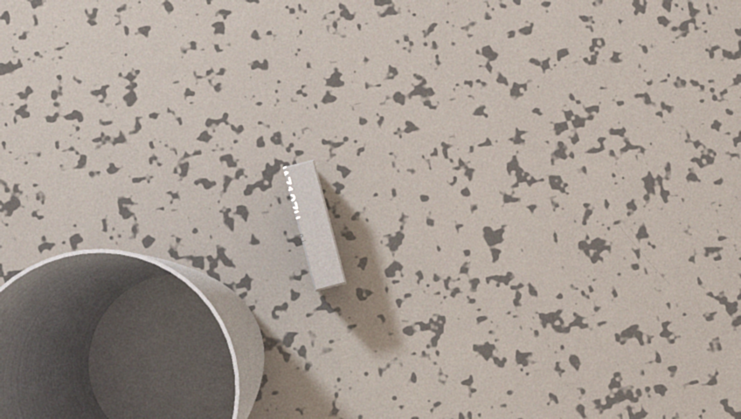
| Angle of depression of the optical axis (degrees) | 83 |
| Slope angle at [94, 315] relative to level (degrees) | 86 |
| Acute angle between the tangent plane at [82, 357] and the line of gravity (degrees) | 4 |
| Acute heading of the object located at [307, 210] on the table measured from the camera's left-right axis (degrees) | 75 |
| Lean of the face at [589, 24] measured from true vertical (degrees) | 90 |
